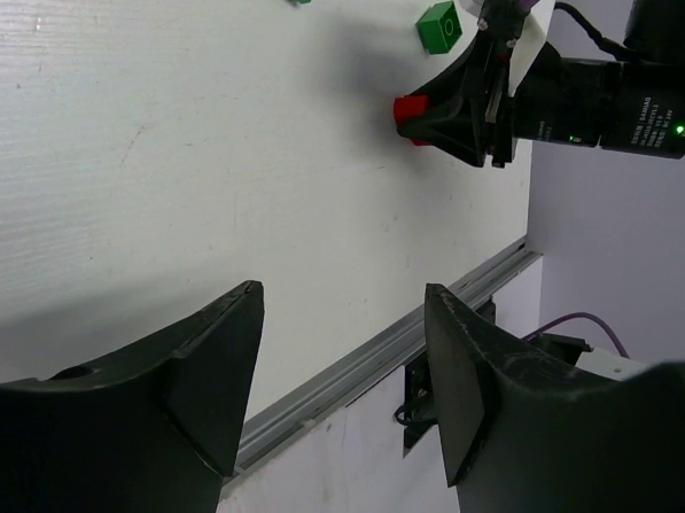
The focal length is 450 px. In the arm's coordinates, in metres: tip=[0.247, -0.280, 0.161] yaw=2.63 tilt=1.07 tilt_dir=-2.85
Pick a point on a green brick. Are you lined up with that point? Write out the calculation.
Green brick: pixel (440, 28)
Where the gripper would land if it went straight down: (133, 238)
Offset right in the image ~ 0.256 m
Offset up in the image ~ 0.148 m
Image right, in the arm's axes = (cos(yaw), sin(yaw)) = (cos(2.63), sin(2.63)) = (-0.872, 0.490)
Image up, in the arm's axes = (-sin(yaw), cos(yaw)) = (-0.490, -0.872)
Move = offset right * image right + offset up * image up = 0.256 * (-0.872, 0.490) + 0.148 * (-0.490, -0.872) = (-0.296, -0.004) m
New position = tip + move = (0.247, -0.280) + (-0.296, -0.004) = (-0.049, -0.284) m
Distance to move = sqrt((-0.296)**2 + (-0.004)**2) = 0.296 m
Lined up (within 0.02 m)? 0.296 >= 0.02, so no
